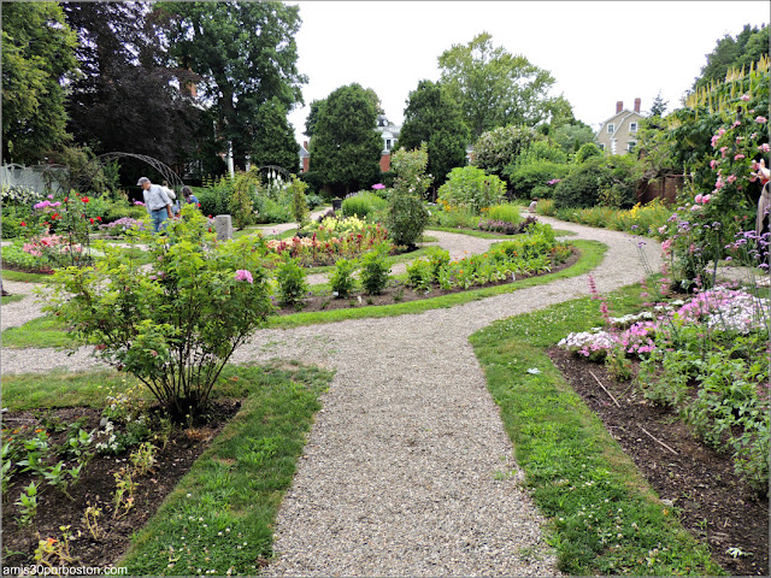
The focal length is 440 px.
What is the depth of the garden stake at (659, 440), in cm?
297.7
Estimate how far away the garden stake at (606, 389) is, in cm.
375.8
